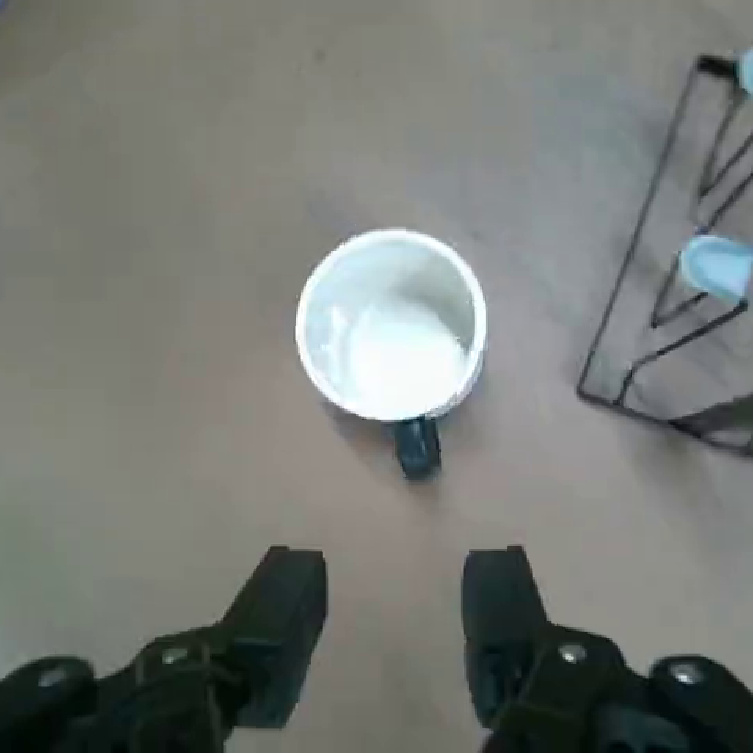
What's the handle located at x=419, y=454's width, in meters? Return JSON.
Answer: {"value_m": 0.022}
In this picture, how far from the camera is the handle located at x=419, y=454, in meters? Return JSON.
Answer: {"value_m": 0.305}
